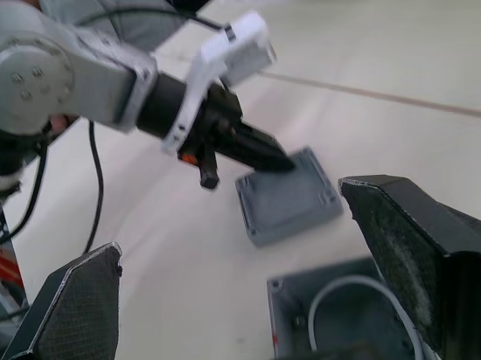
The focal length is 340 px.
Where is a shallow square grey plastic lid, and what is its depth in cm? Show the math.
Location: (283, 204)
Opposite edges: (244, 218), (328, 179)
Size in the image = sqrt((328 - 244)^2 + (218 - 179)^2) = 93 px
Actual size: about 7.2 cm
Depth = focal length * actual size / size in the image = 340 * 7.2 / 93 = 26.3 cm
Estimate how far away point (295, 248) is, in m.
0.248
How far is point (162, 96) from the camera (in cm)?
24.9
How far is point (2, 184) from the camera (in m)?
0.264
